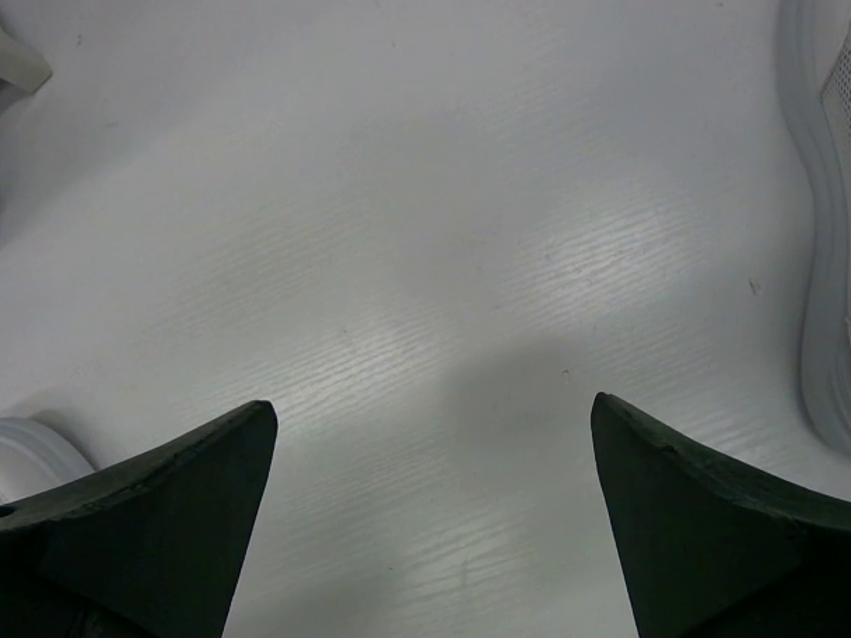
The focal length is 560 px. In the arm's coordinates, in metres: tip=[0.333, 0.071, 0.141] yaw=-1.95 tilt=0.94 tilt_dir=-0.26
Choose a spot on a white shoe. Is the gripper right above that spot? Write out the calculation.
White shoe: at (38, 461)
Where the gripper would land: (481, 393)
Offset right in the picture ≈ -0.234 m
Offset up in the picture ≈ -0.034 m
Picture right, in the arm's axes = (cos(yaw), sin(yaw)) = (cos(-1.95), sin(-1.95)) = (-0.370, -0.929)
Picture up, in the arm's axes = (-sin(yaw), cos(yaw)) = (0.929, -0.370)
Move = offset right · picture right + offset up · picture up = -0.234 · (-0.370, -0.929) + (-0.034) · (0.929, -0.370) = (0.055, 0.230) m
Goal = tip + move = (0.333, 0.071) + (0.055, 0.230) = (0.388, 0.301) m
Distance to move = √(0.055² + 0.230²) = 0.236 m
Lined up (within 0.02 m)? 0.236 ≥ 0.02, so no
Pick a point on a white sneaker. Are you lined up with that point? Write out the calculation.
White sneaker: at (834, 42)
Where the gripper would land: (481, 393)
Offset right in the picture ≈ 0.139 m
Offset up in the picture ≈ 0.130 m
Picture right, in the arm's axes = (cos(yaw), sin(yaw)) = (cos(-1.95), sin(-1.95)) = (-0.370, -0.929)
Picture up, in the arm's axes = (-sin(yaw), cos(yaw)) = (0.929, -0.370)
Move = offset right · picture right + offset up · picture up = 0.139 · (-0.370, -0.929) + 0.130 · (0.929, -0.370) = (0.069, -0.177) m
Goal = tip + move = (0.333, 0.071) + (0.069, -0.177) = (0.402, -0.106) m
Distance to move = √(0.069² + (-0.177)²) = 0.190 m
Lined up (within 0.02 m)? 0.190 ≥ 0.02, so no
